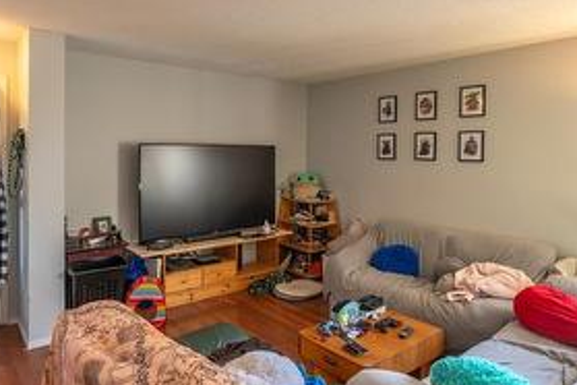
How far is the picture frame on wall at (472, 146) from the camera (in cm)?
356.2
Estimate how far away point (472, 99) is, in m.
3.541
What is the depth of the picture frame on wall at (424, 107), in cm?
387.4
